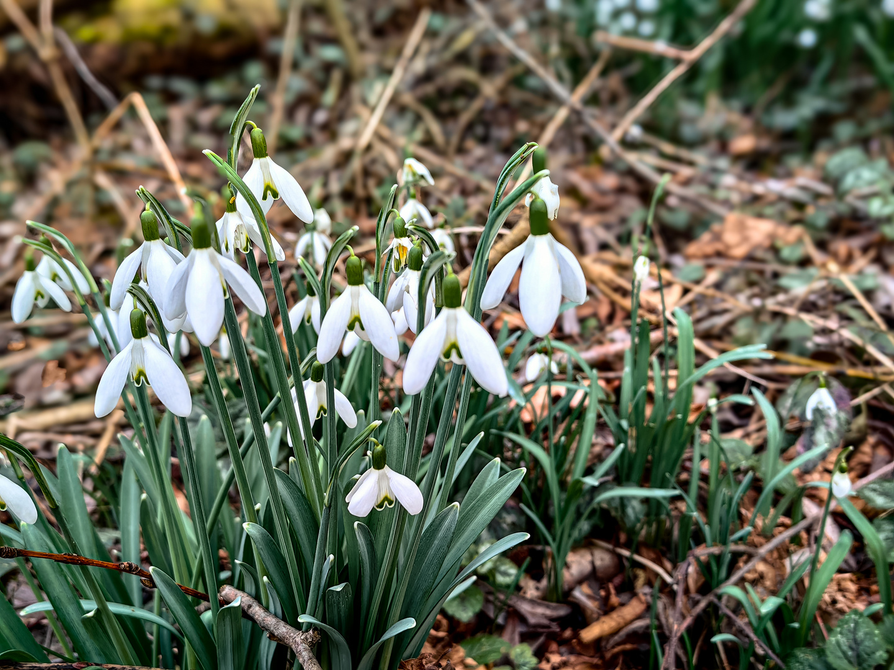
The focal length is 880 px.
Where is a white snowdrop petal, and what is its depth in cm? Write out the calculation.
Position in the image: (480, 353)
Edge pixels: (457, 309), (501, 395)
Size in the image = sqrt((501 - 457)^2 + (395 - 309)^2) = 97 px
Actual size: about 2.2 cm
Distance = focal length * actual size / size in the image = 880 * 2.2 / 97 = 20.0 cm
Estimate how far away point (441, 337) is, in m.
0.202
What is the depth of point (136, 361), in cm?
22.1
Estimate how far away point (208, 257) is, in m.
0.198
